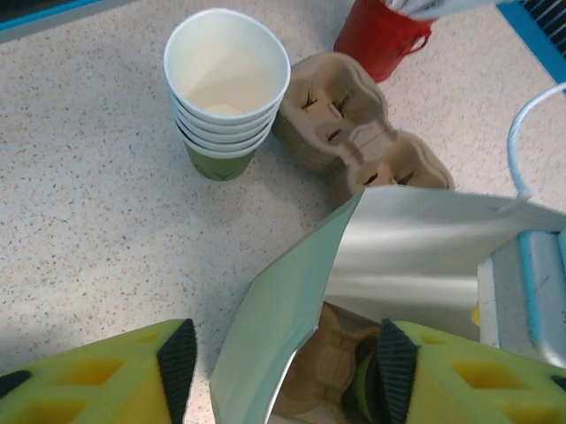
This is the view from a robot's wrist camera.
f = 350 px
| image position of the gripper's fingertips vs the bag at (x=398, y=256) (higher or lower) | lower |
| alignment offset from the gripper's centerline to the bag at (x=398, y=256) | right: 2.6 in / down: 1.7 in |
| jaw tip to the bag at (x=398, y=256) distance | 5.1 in |
